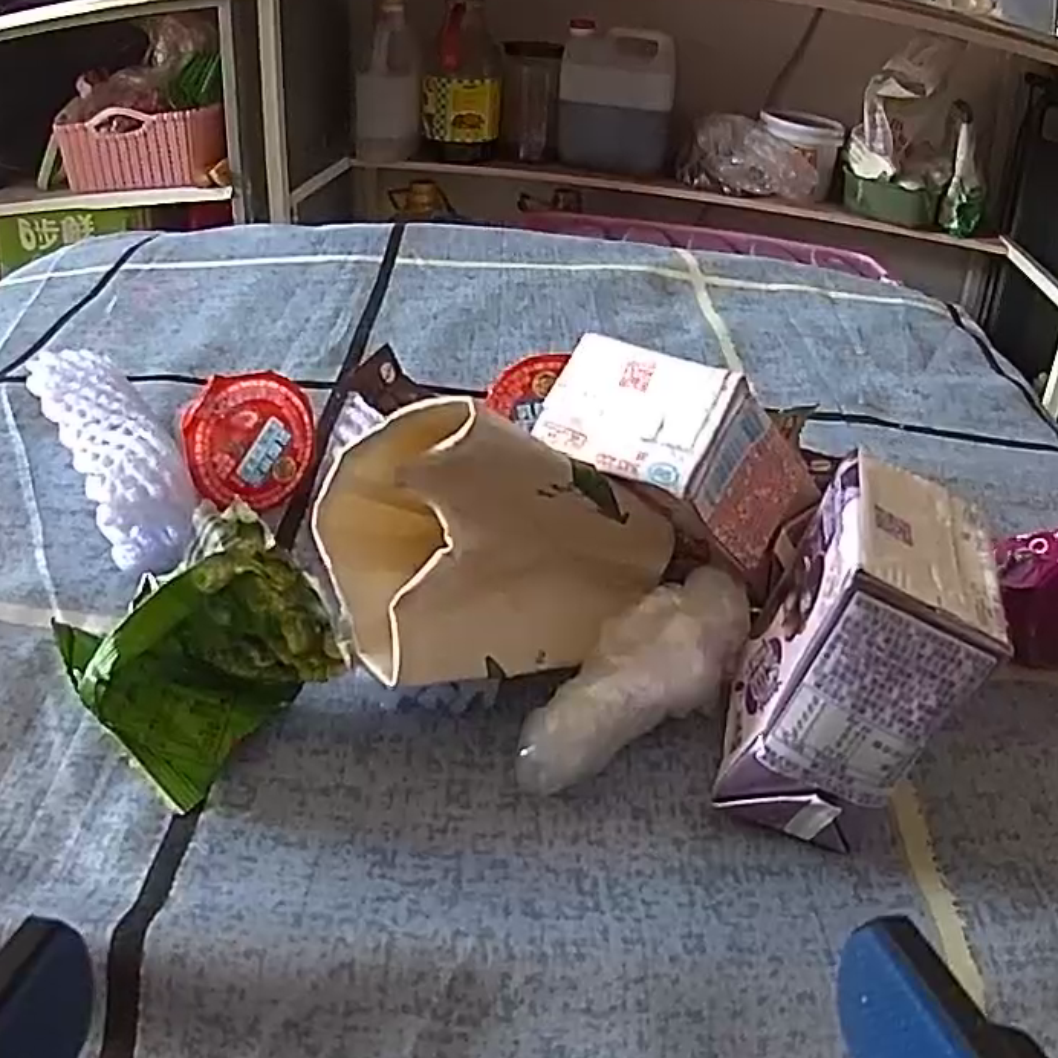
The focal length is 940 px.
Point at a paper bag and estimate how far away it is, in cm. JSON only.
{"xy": [470, 549], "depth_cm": 21.2}
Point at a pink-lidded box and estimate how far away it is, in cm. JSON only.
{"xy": [665, 424], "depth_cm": 21.4}
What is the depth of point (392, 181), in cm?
131.5
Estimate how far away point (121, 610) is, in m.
0.263
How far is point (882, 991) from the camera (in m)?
0.096
